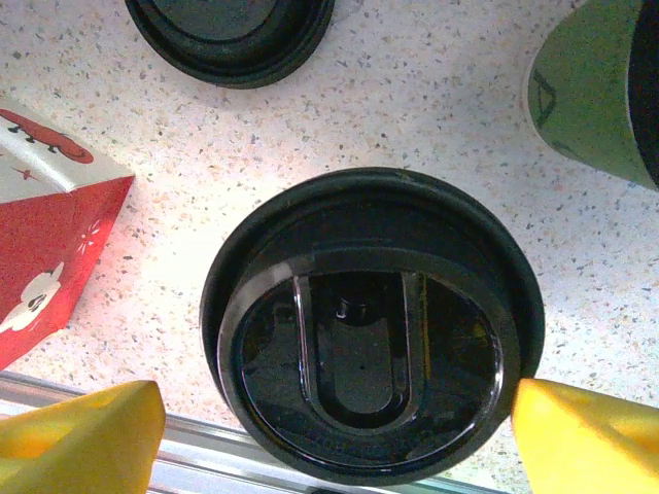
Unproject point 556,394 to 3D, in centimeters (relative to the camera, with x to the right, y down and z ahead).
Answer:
(4.5, 2.9, 7.9)

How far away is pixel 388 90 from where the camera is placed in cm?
18.9

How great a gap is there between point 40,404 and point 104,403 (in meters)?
0.237

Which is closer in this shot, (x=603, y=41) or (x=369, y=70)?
(x=603, y=41)

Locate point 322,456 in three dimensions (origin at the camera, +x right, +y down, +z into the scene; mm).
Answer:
(-2, 54, 105)

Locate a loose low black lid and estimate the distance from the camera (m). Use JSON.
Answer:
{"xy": [232, 35], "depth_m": 0.158}

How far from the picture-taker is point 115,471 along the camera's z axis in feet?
0.246

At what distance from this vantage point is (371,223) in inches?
3.38

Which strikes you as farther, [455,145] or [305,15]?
[455,145]

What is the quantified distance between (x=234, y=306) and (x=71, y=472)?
1.58 inches

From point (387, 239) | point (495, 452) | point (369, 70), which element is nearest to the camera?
point (387, 239)

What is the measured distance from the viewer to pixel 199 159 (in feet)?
0.670

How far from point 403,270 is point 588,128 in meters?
0.087

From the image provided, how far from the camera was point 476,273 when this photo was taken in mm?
83

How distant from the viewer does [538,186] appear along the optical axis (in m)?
0.197

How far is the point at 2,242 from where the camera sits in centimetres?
13.3

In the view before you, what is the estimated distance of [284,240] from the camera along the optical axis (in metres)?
0.090

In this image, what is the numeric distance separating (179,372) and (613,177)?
0.258 meters
